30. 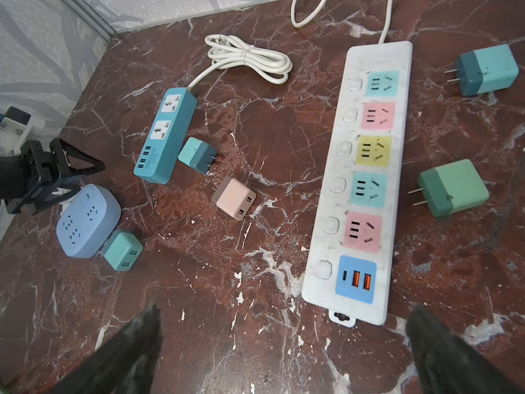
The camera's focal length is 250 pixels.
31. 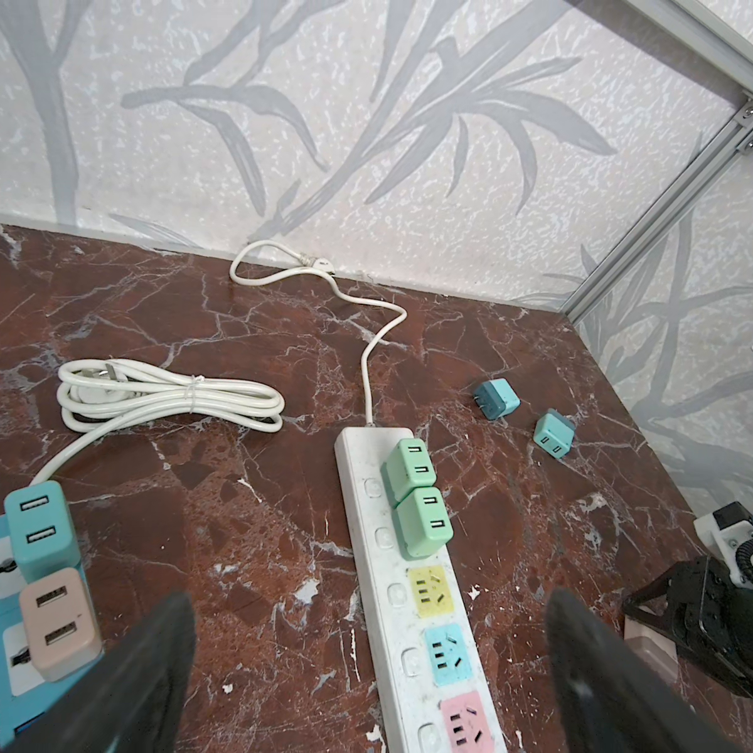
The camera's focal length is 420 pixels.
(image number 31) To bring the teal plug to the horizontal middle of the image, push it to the right.
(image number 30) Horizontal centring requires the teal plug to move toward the left.
